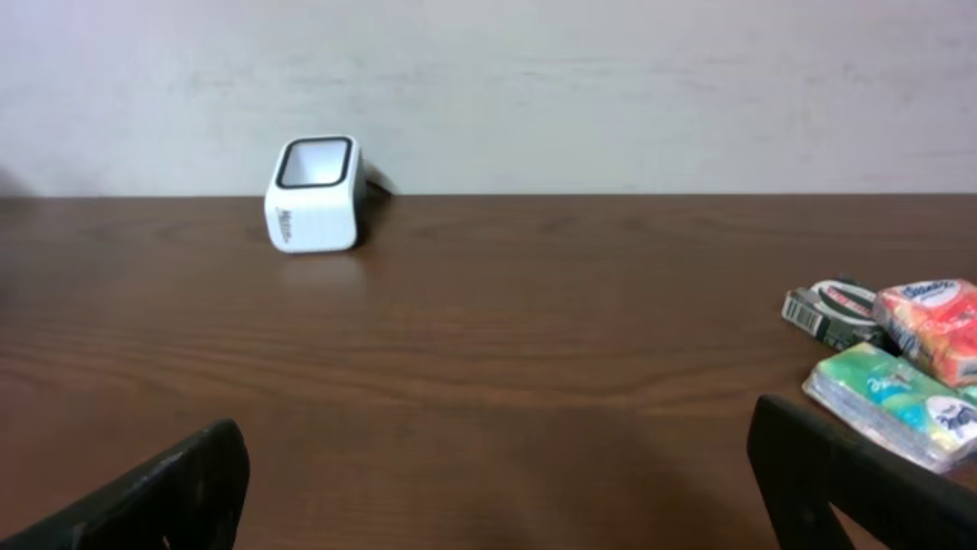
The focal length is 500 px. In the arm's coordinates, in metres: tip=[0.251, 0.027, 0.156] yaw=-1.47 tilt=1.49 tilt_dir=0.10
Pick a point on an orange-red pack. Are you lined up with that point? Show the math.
Orange-red pack: at (924, 310)
Where the gripper would land if lowered vertically: below the image
Offset right in the image: about 0.272 m
Offset up in the image: about 0.194 m
Image right, in the arm's axes = (cos(yaw), sin(yaw)) = (cos(-1.47), sin(-1.47)) = (0.101, -0.995)
Image up, in the arm's axes = (-sin(yaw), cos(yaw)) = (0.995, 0.101)
Move = offset right * image right + offset up * image up = 0.272 * (0.101, -0.995) + 0.194 * (0.995, 0.101) = (0.221, -0.251) m
Goal = tip + move = (0.251, 0.027) + (0.221, -0.251) = (0.472, -0.224) m
Length of the move = sqrt(0.221^2 + (-0.251)^2) = 0.334 m
Lined up (within 0.02 m)? 0.334 >= 0.02, so no
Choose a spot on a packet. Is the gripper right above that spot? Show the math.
Packet: at (890, 402)
Where the gripper would land if lowered vertically: below the image
Offset right in the image: about 0.220 m
Offset up in the image: about 0.138 m
Image right, in the arm's axes = (cos(yaw), sin(yaw)) = (cos(-1.47), sin(-1.47)) = (0.101, -0.995)
Image up, in the arm's axes = (-sin(yaw), cos(yaw)) = (0.995, 0.101)
Move = offset right * image right + offset up * image up = 0.220 * (0.101, -0.995) + 0.138 * (0.995, 0.101) = (0.160, -0.205) m
Goal = tip + move = (0.251, 0.027) + (0.160, -0.205) = (0.411, -0.178) m
Length of the move = sqrt(0.160^2 + (-0.205)^2) = 0.260 m
Lined up (within 0.02 m)? 0.260 >= 0.02, so no
